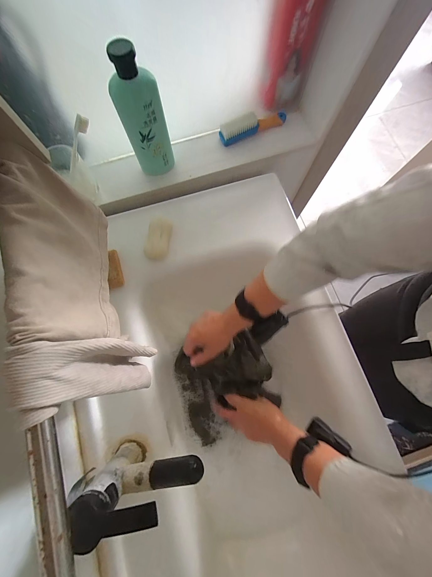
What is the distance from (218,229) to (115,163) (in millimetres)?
275

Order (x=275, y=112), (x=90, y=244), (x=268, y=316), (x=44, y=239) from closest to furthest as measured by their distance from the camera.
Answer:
(x=44, y=239) → (x=90, y=244) → (x=268, y=316) → (x=275, y=112)

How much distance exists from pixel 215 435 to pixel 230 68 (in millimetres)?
778

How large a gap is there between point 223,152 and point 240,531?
0.772 meters

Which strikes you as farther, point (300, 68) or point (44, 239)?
point (300, 68)

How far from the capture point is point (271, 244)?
48.4cm

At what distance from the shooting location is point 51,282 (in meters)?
0.215

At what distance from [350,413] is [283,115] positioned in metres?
0.637

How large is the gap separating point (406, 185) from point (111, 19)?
2.153ft

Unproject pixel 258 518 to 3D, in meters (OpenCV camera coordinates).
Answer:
(0.083, 0.448, 0.450)

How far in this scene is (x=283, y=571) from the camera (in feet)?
1.338

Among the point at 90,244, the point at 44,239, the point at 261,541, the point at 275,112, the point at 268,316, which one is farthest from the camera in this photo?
the point at 275,112

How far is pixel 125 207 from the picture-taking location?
1.620 ft

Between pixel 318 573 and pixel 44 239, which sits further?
pixel 318 573

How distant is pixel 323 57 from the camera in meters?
0.452

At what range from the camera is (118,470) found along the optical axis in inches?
11.85

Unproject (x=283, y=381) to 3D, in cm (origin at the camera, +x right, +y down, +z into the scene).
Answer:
(15.2, 21.0, 52.0)

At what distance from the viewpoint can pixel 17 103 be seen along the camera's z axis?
0.371 meters

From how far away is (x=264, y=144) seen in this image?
0.508m

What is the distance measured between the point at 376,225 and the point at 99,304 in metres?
0.318

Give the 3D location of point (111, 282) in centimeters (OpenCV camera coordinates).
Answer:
(-20.1, -1.1, 44.2)

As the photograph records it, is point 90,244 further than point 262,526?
No

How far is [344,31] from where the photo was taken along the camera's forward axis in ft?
1.372
